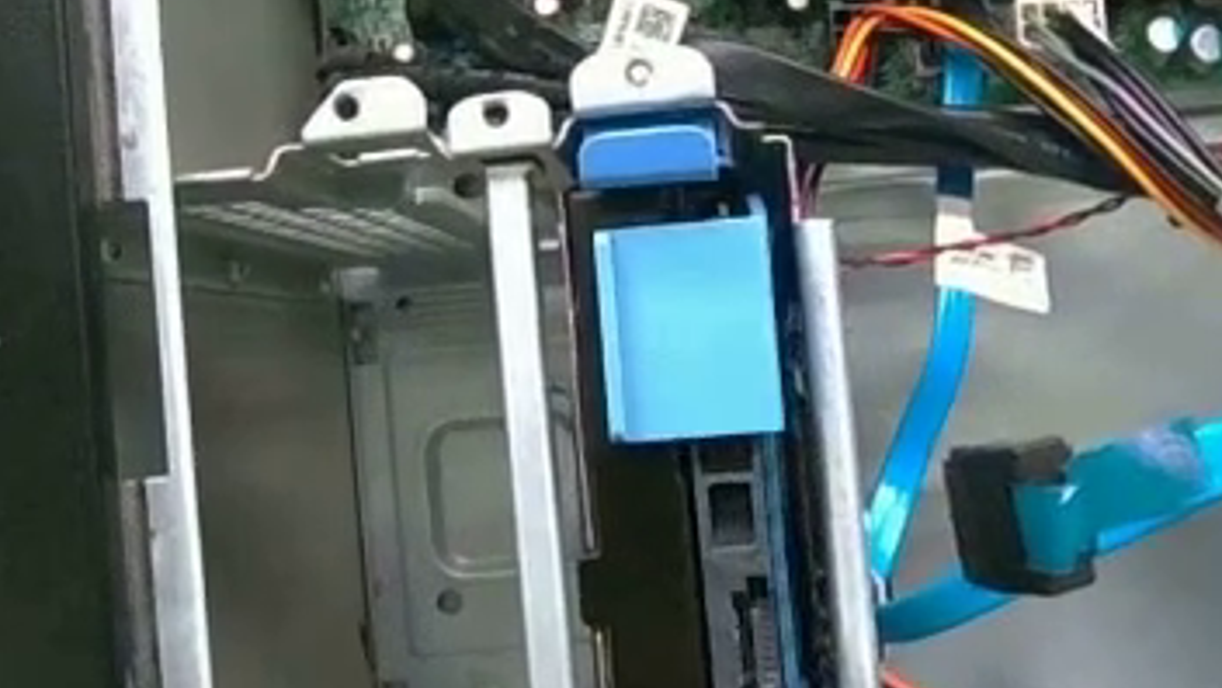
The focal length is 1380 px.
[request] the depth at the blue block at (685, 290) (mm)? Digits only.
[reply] 167
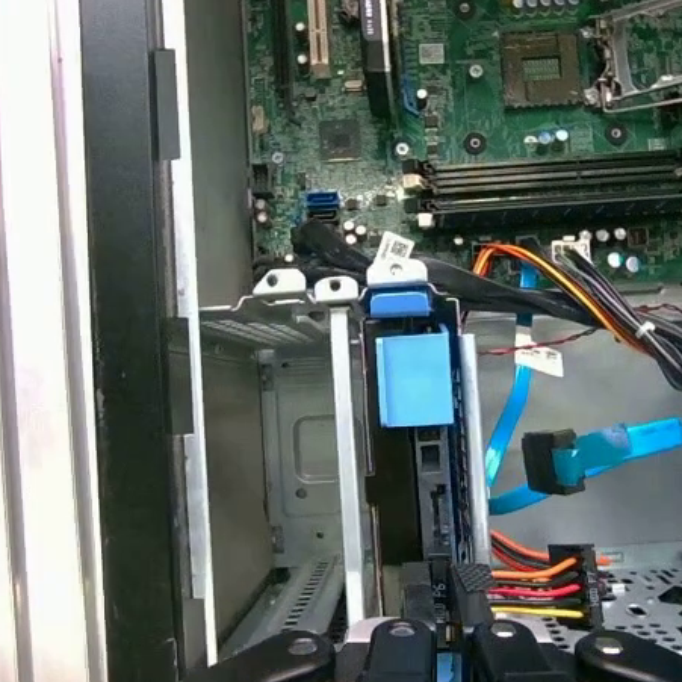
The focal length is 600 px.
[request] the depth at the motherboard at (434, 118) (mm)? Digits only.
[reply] 316
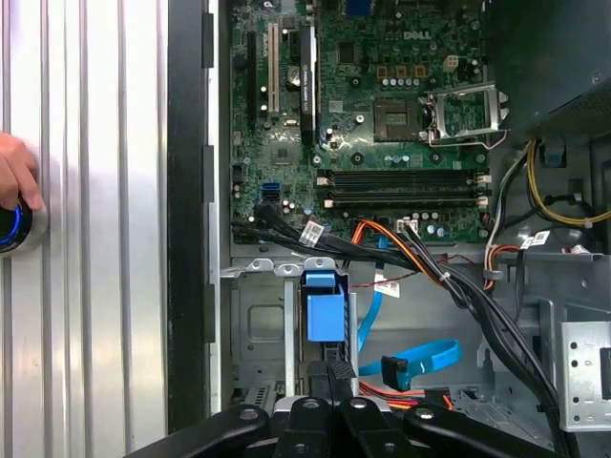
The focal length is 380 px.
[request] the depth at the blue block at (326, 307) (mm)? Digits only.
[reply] 216
